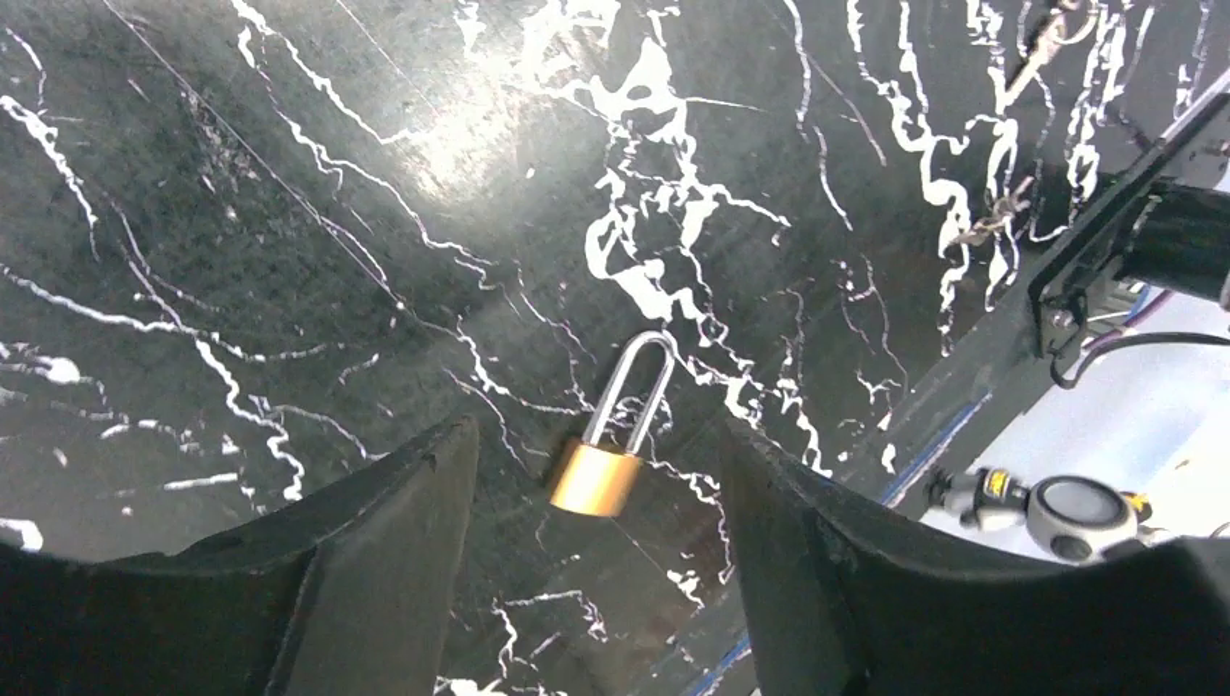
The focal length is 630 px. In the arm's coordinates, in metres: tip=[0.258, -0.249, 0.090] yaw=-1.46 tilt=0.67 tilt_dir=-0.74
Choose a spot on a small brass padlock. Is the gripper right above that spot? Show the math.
Small brass padlock: pixel (595, 479)
Going straight down, the gripper lands at: (489, 329)
Gap right in the image ≈ 0.036 m
Gap up in the image ≈ -0.069 m
Image right, in the arm's axes = (cos(yaw), sin(yaw)) = (cos(-1.46), sin(-1.46)) = (0.111, -0.994)
Image up, in the arm's axes = (-sin(yaw), cos(yaw)) = (0.994, 0.111)
Move = gap right · image right + gap up · image up = 0.036 · (0.111, -0.994) + (-0.069) · (0.994, 0.111) = (-0.065, -0.043) m
New position = tip + move = (0.258, -0.249) + (-0.065, -0.043) = (0.193, -0.292) m
Distance to move = √((-0.065)² + (-0.043)²) = 0.078 m
Lined up (within 0.02 m)? 0.078 ≥ 0.02, so no
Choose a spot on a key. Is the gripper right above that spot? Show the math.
Key: pixel (1052, 35)
Going straight down, the gripper lands at: (489, 329)
Gap right in the image ≈ 0.276 m
Gap up in the image ≈ 0.088 m
Image right, in the arm's axes = (cos(yaw), sin(yaw)) = (cos(-1.46), sin(-1.46)) = (0.111, -0.994)
Image up, in the arm's axes = (-sin(yaw), cos(yaw)) = (0.994, 0.111)
Move = gap right · image right + gap up · image up = 0.276 · (0.111, -0.994) + 0.088 · (0.994, 0.111) = (0.118, -0.265) m
New position = tip + move = (0.258, -0.249) + (0.118, -0.265) = (0.376, -0.514) m
Distance to move = √(0.118² + (-0.265)²) = 0.290 m
Lined up (within 0.02 m)? 0.290 ≥ 0.02, so no
